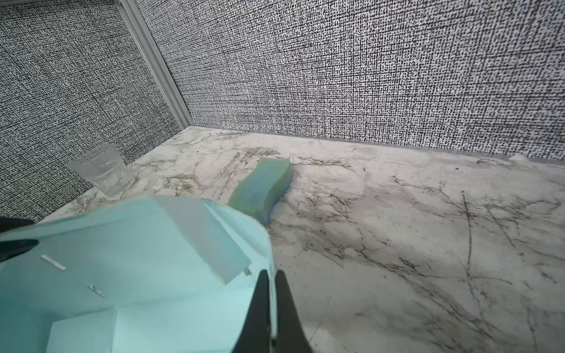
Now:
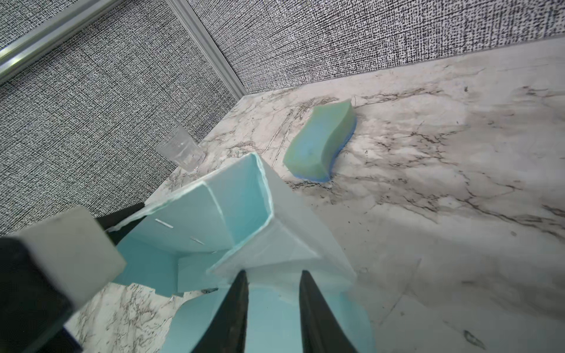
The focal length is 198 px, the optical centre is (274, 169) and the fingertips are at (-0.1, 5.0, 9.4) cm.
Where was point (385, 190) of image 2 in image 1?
[310, 238]
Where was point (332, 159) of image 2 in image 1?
[271, 206]
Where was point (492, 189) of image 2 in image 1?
[375, 244]
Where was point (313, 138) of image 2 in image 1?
[257, 187]
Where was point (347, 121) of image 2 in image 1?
[286, 176]
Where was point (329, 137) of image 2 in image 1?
[271, 188]
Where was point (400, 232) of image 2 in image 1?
[318, 275]
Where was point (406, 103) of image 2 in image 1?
[328, 170]
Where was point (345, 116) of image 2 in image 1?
[284, 172]
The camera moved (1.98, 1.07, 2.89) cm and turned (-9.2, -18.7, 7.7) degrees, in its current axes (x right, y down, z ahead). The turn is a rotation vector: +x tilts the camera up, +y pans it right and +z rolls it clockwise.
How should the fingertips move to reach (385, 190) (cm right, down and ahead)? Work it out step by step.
In image 1: (310, 238)
Lens distortion: small, but non-square pixels can throw off triangulation
Estimated depth ~ 19.2 cm
Right of the camera = (x - centre x) * depth / focal length = (385 - 274) * 19.2 / 198 = 10.8 cm
Down from the camera = (y - centre y) * depth / focal length = (190 - 169) * 19.2 / 198 = 2.0 cm
Offset = (right, down, depth) - fingertips = (10.8, 2.0, 19.2) - (-0.1, 5.0, 9.4) = (10.9, -3.0, 9.8) cm
If I closed now, would that point be between the fingertips? no
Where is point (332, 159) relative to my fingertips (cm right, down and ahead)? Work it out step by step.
In image 1: (271, 206)
Lens distortion: small, but non-square pixels can throw off triangulation
Estimated depth ~ 24.5 cm
Right of the camera = (x - centre x) * depth / focal length = (332 - 274) * 24.5 / 198 = 7.2 cm
Down from the camera = (y - centre y) * depth / focal length = (159 - 169) * 24.5 / 198 = -1.2 cm
Offset = (right, down, depth) - fingertips = (7.2, -1.2, 24.5) - (-0.1, 5.0, 9.4) = (7.3, -6.2, 15.1) cm
If I closed now, would that point be between the fingertips? no
